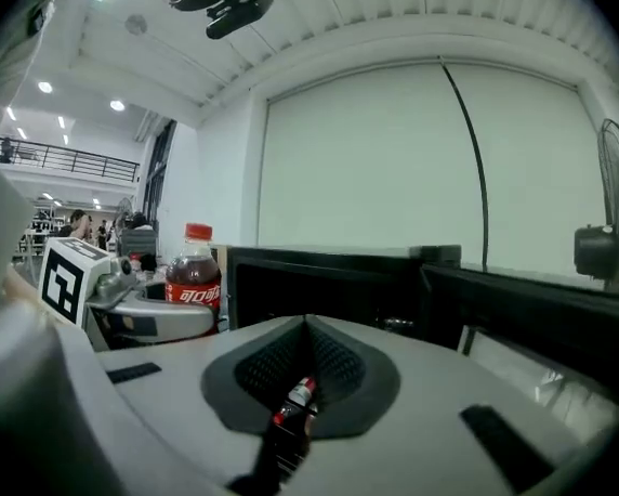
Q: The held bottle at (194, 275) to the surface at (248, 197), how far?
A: Somewhere around 131.4 centimeters.
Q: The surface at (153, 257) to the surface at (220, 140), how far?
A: Somewhere around 151.2 centimeters.
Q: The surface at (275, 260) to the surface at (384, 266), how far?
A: Somewhere around 16.0 centimeters.
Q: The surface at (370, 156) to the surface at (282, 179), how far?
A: Somewhere around 70.8 centimeters.
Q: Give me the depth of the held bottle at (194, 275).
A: It's 14.2 centimeters away.
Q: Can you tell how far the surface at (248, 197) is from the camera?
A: Approximately 130.4 centimeters.
